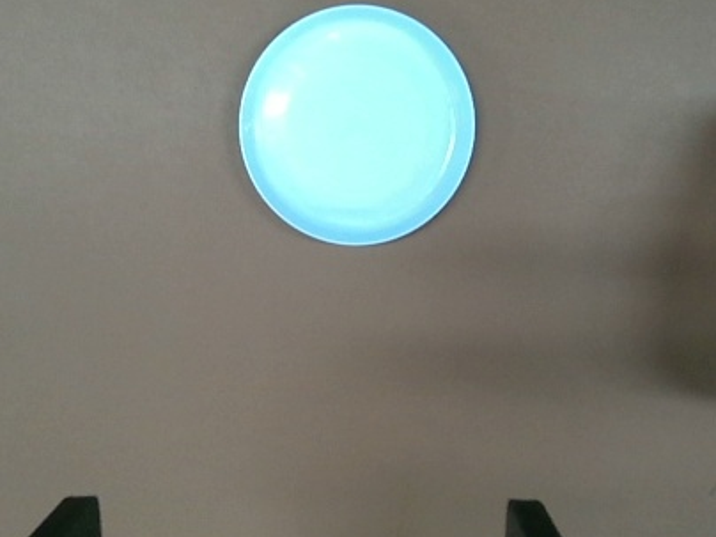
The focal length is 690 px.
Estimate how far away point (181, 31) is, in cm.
54.3
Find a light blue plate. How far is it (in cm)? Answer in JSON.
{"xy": [358, 107], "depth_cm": 55.0}
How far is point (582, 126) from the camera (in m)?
0.560
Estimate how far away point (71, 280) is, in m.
0.579
